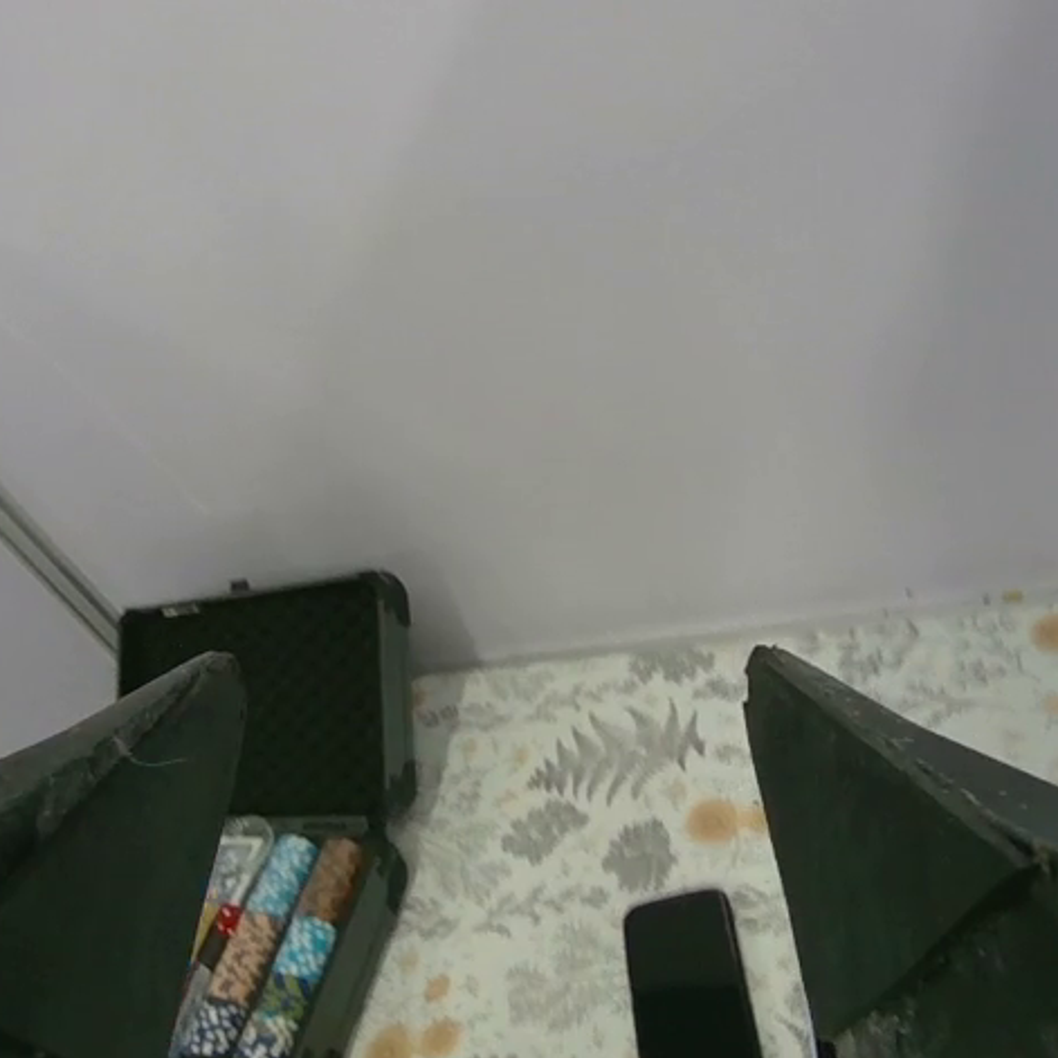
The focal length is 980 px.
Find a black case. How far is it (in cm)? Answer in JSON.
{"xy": [311, 639], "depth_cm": 85.9}
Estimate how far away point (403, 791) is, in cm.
81.3
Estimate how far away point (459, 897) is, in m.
0.770
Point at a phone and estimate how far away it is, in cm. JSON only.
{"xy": [695, 1027], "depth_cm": 60.9}
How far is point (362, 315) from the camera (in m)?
0.739
